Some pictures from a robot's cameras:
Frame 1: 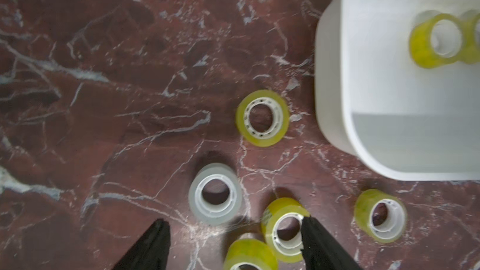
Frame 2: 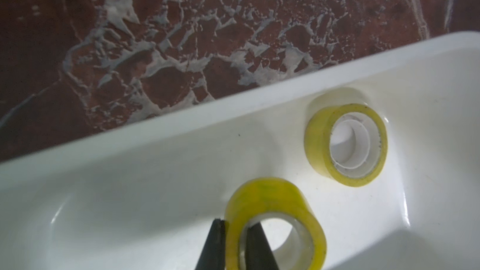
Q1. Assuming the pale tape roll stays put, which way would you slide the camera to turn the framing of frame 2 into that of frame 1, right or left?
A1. Right.

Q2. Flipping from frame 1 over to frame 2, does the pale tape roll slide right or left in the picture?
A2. Right.

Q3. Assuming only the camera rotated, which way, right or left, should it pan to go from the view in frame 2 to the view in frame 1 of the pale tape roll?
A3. Right.

